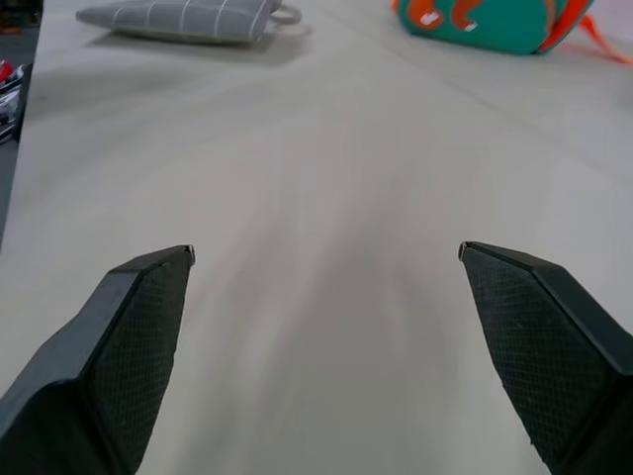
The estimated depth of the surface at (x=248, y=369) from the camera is 15.7 centimeters.
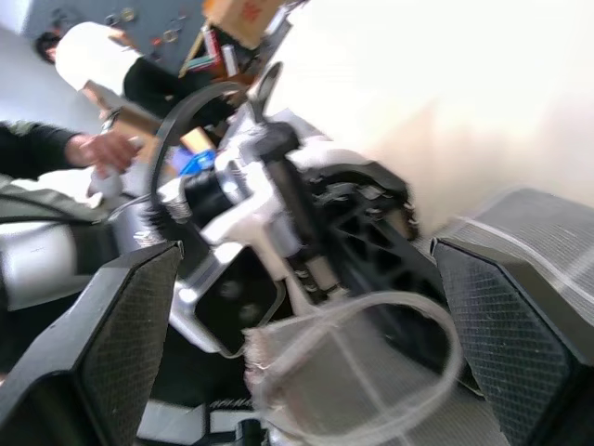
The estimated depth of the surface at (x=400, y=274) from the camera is 11.1 centimeters.
